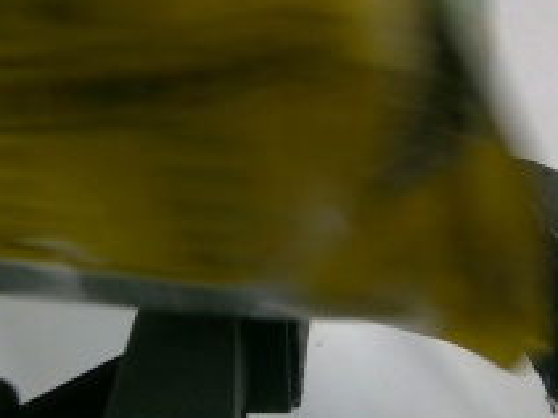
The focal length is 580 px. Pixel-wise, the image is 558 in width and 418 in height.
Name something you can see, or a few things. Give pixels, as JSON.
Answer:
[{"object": "blurred pouch", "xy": [130, 59]}]

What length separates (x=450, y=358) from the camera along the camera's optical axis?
0.476 ft

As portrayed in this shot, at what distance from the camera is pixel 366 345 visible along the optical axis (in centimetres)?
15.6

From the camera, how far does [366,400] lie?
0.147m

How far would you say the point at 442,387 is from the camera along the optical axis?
0.464 feet

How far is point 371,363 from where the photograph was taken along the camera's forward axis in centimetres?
15.2

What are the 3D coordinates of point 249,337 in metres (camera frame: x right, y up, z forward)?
(-0.003, -0.016, 0.076)

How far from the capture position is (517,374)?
13.7 centimetres

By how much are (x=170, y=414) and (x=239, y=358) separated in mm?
12

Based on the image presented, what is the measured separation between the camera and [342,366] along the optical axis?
0.154 metres

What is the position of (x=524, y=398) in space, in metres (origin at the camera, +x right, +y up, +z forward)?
(0.059, -0.045, 0.133)

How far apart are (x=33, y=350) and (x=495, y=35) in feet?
0.655

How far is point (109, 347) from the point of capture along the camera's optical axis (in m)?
0.185
